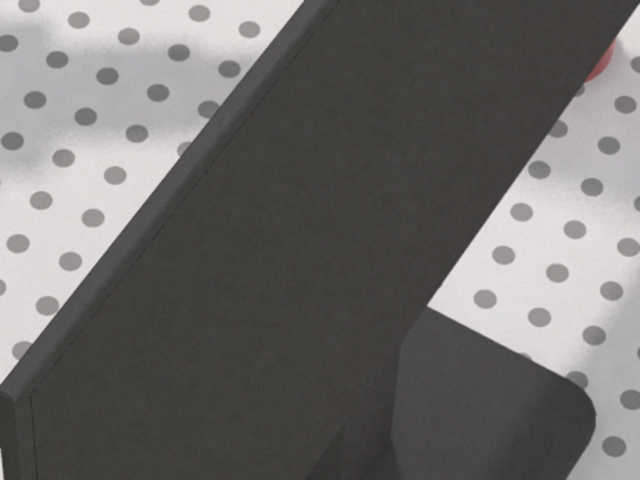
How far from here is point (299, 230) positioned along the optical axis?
1226 millimetres

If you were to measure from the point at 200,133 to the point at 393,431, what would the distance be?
534 millimetres

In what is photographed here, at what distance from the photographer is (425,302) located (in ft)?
4.859

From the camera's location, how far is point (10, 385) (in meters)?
1.021

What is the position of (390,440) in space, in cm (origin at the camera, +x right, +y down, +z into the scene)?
(3.7, 10.6, 158.9)

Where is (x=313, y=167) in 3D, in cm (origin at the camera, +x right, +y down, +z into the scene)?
(-0.3, -2.9, 120.3)

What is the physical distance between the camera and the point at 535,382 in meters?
1.613

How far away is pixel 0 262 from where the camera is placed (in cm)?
165.6

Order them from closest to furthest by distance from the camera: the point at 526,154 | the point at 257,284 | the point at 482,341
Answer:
the point at 257,284 → the point at 526,154 → the point at 482,341

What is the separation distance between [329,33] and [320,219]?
0.127 m

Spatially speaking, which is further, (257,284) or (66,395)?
(257,284)

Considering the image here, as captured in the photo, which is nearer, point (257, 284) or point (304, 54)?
point (304, 54)

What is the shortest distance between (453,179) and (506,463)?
0.227 metres

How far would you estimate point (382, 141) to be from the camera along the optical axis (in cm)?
127.5

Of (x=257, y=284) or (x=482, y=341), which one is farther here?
(x=482, y=341)

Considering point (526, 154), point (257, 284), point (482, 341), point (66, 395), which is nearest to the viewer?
point (66, 395)

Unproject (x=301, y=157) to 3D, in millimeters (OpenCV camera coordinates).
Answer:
(-7, -32, 1182)

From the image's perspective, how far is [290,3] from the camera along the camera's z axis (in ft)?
5.798

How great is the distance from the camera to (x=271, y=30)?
1.755 m

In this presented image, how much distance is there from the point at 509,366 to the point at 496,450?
5.3cm

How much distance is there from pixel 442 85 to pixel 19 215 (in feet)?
1.383

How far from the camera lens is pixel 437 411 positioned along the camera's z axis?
160.1cm

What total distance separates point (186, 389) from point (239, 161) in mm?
117
